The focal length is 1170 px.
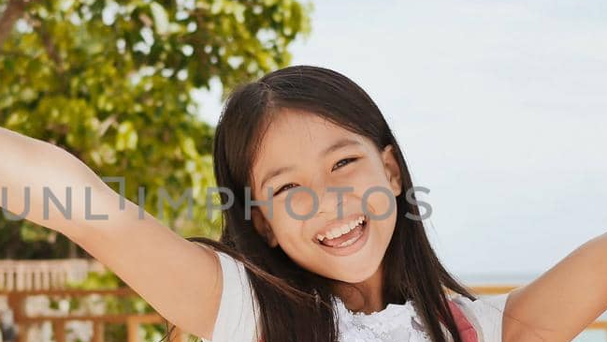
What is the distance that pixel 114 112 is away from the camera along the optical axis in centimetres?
661

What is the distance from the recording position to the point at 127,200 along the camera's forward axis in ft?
4.03

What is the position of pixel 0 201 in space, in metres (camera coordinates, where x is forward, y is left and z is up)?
(1.17, 0.31, -0.03)

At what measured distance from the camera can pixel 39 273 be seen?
17754 mm

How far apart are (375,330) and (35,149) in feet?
1.56

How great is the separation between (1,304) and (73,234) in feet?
46.9

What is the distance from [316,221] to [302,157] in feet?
0.27

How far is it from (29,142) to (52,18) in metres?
5.66

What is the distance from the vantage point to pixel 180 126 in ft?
21.4

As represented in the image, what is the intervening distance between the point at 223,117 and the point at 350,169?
19cm

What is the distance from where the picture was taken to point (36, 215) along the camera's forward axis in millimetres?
1151

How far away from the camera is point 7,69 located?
6769 millimetres

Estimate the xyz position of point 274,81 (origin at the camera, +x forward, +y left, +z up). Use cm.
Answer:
(148, 4, 11)

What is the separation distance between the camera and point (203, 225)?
910 centimetres

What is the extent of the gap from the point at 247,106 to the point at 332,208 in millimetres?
184

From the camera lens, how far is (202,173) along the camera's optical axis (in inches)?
259

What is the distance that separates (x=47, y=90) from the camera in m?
6.75

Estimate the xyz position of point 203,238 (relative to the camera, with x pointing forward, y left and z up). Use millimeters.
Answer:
(1443, 124, -83)
